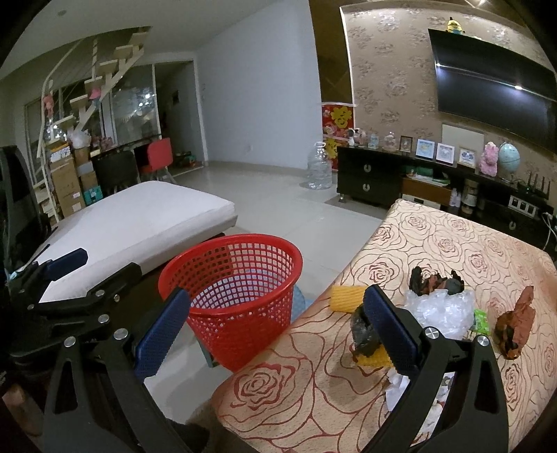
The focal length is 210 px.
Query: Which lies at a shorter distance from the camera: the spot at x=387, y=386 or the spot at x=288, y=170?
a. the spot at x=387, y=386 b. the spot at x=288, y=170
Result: a.
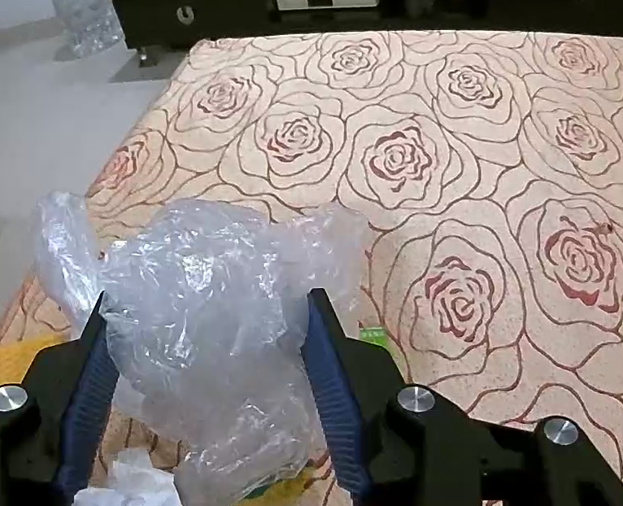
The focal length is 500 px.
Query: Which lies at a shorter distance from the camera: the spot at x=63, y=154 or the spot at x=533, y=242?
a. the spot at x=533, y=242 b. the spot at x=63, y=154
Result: a.
